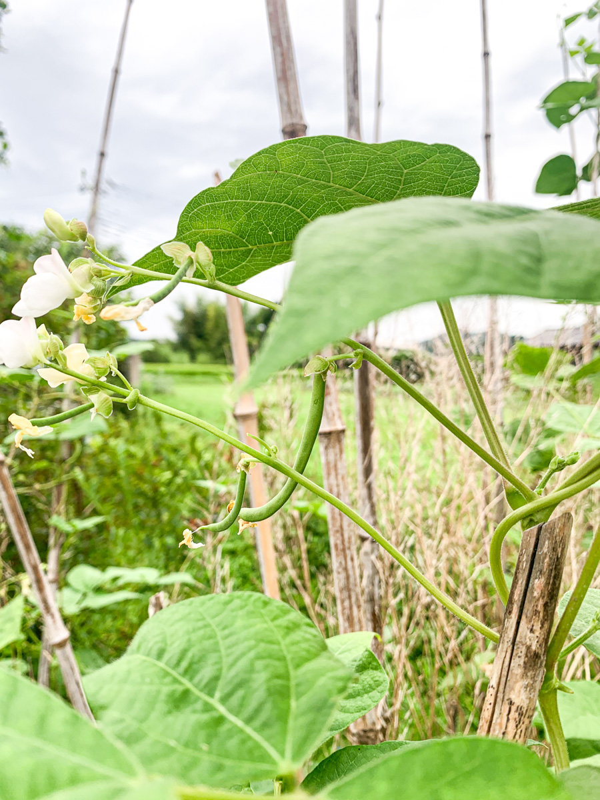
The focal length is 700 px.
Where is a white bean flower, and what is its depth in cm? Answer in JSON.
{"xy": [51, 285], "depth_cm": 17.6}
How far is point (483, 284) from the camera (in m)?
0.11
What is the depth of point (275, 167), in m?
0.18
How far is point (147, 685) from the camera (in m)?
0.14
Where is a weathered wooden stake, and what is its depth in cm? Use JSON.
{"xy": [525, 632], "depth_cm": 17.9}
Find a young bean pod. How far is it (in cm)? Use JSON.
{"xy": [299, 457], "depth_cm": 19.0}
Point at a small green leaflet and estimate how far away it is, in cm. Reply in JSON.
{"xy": [305, 196], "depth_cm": 19.5}
